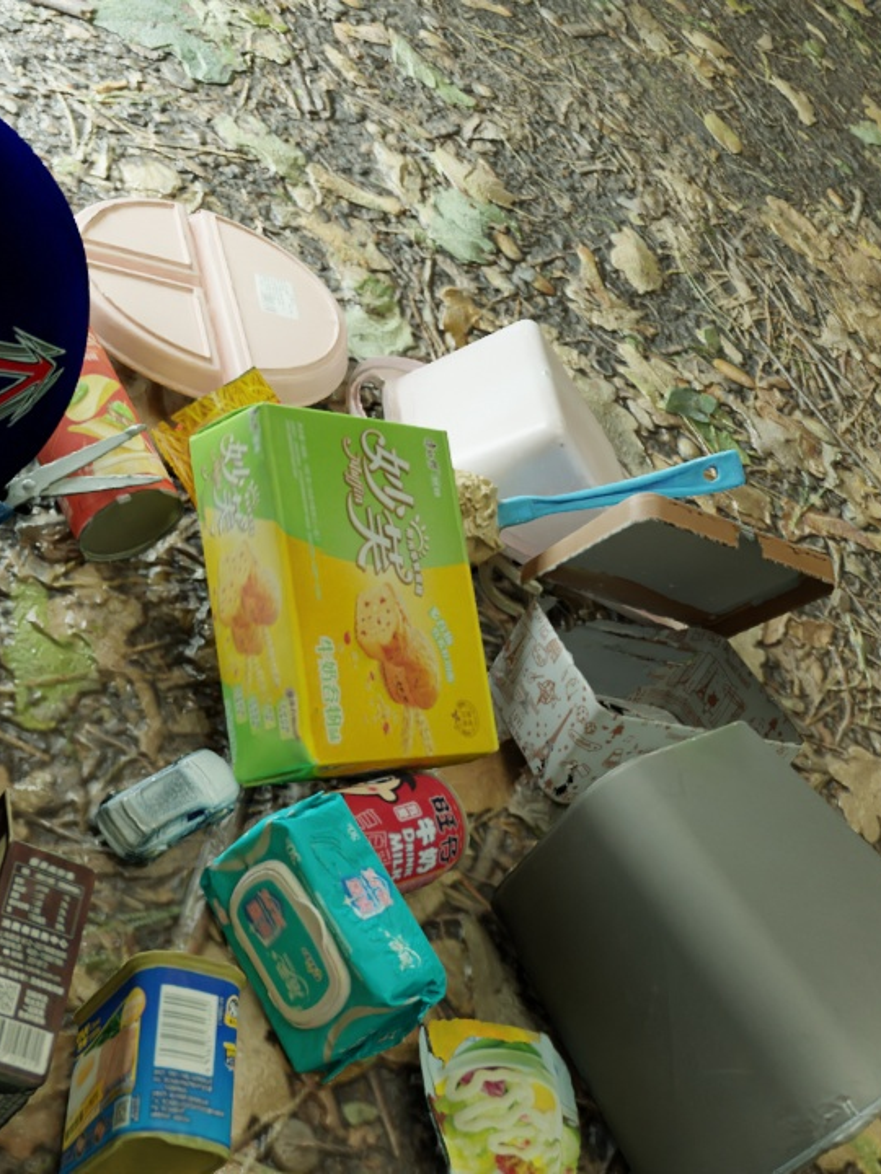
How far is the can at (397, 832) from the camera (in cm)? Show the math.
Edge pixels: (362, 781), (429, 883)
True size ≈ 6.9 cm
Apparent size = √((429 - 362)² + (883 - 781)²) = 122 px
Focal length ≈ 1500 px
Depth = focal length × true size / apparent size = 1500 × 6.9 / 122 = 84.8 cm
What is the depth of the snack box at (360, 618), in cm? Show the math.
Edge pixels: (307, 407), (358, 775)
True size ≈ 21.8 cm
Apparent size = √((358 - 307)² + (775 - 407)²) = 372 px
Depth = focal length × true size / apparent size = 1500 × 21.8 / 372 = 87.9 cm
